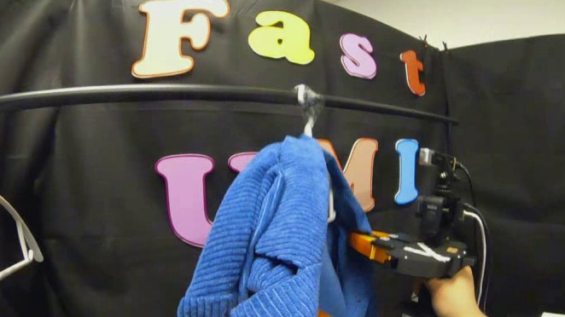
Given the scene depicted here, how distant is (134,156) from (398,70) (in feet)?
3.380

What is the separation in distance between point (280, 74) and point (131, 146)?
47.3 centimetres

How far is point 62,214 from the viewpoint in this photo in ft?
1.660

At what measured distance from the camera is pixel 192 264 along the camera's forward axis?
66.2cm

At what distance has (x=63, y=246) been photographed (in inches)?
19.49

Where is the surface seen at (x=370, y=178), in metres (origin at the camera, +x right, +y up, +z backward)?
(0.303, -0.076, -0.899)

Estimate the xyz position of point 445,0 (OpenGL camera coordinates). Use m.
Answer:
(1.059, 1.225, -1.278)

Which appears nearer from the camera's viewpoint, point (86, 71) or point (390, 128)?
point (86, 71)

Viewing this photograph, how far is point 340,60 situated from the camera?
88.2 centimetres

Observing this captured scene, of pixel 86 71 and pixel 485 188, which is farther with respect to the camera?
pixel 485 188

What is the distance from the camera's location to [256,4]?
74.1cm

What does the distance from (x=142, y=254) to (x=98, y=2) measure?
832 millimetres

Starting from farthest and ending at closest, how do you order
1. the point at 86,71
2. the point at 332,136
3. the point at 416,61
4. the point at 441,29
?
the point at 441,29 → the point at 416,61 → the point at 332,136 → the point at 86,71

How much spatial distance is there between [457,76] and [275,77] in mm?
929

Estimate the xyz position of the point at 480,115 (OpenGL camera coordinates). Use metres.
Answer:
(0.871, 0.234, -0.962)

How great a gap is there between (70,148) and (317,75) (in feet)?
2.483

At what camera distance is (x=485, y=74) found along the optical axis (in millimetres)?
978

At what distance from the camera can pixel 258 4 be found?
2.442 ft

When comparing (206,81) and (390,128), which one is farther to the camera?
(390,128)

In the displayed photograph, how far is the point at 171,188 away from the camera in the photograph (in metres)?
0.655

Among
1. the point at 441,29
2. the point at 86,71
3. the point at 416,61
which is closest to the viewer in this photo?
the point at 86,71

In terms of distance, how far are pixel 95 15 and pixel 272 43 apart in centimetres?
55.8

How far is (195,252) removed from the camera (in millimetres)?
670
